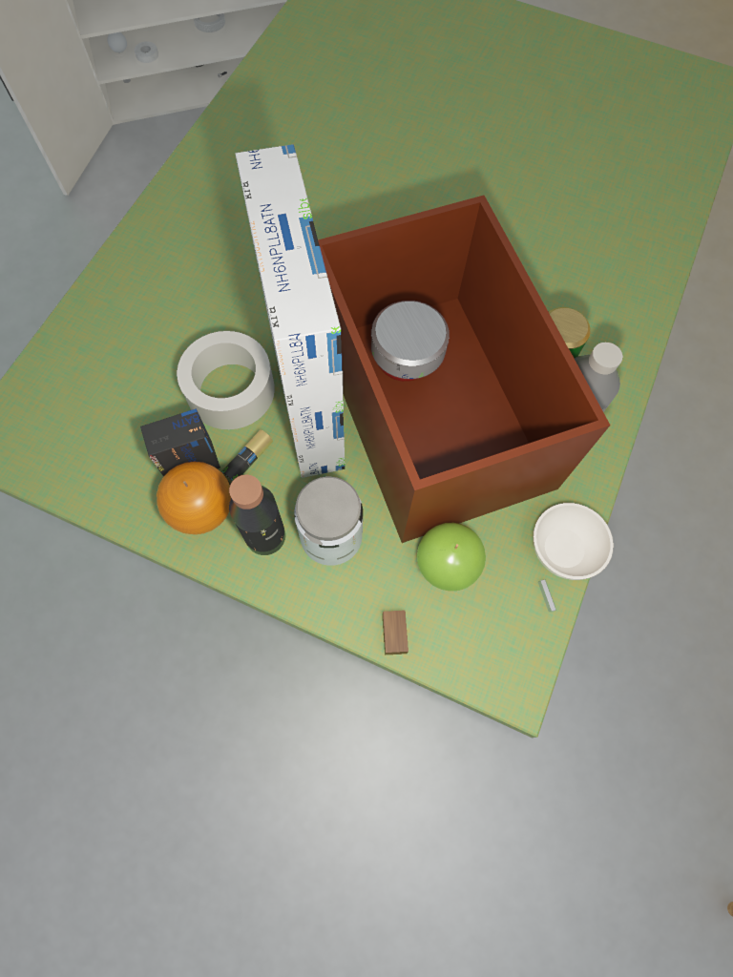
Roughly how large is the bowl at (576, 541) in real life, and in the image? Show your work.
Physical size ≈ 8.6 cm
Opposite edges: (533, 541), (612, 541)
Size in pixels = 612 - 533 = 79 px
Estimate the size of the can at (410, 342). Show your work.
Physical size ≈ 8.8 cm
Opposite edges: (410, 301), (410, 378)
Size in pixels = 378 - 301 = 77 px
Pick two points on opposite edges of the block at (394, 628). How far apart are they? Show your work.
Physical size ≈ 4.5 cm
Opposite edges: (393, 610), (396, 653)
Size in pixels = √((396 - 393)² + (653 - 610)²) = 43 px
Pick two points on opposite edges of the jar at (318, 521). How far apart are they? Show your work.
Physical size ≈ 6.7 cm
Opposite edges: (295, 521), (362, 521)
Size in pixels = 362 - 295 = 67 px
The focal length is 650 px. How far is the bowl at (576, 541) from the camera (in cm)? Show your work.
Depth = focal length · physical size / size in pixels = 650 · 8.6 / 79 = 70.8 cm
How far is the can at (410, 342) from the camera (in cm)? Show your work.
Depth = focal length · physical size / size in pixels = 650 · 8.8 / 77 = 74.3 cm
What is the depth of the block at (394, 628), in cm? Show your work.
Depth = focal length · physical size / size in pixels = 650 · 4.5 / 43 = 68.0 cm
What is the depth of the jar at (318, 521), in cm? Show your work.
Depth = focal length · physical size / size in pixels = 650 · 6.7 / 67 = 65.0 cm
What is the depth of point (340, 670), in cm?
152.7
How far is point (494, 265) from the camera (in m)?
0.729
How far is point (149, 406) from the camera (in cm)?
80.6
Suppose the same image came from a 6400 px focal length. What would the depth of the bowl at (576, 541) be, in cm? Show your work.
Depth = focal length · physical size / size in pixels = 6400 · 8.6 / 79 = 696.7 cm
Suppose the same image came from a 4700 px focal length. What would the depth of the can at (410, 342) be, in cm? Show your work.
Depth = focal length · physical size / size in pixels = 4700 · 8.8 / 77 = 537.1 cm
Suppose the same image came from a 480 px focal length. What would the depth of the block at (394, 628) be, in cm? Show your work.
Depth = focal length · physical size / size in pixels = 480 · 4.5 / 43 = 50.2 cm
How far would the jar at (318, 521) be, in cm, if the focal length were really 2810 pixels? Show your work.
Depth = focal length · physical size / size in pixels = 2810 · 6.7 / 67 = 281.0 cm
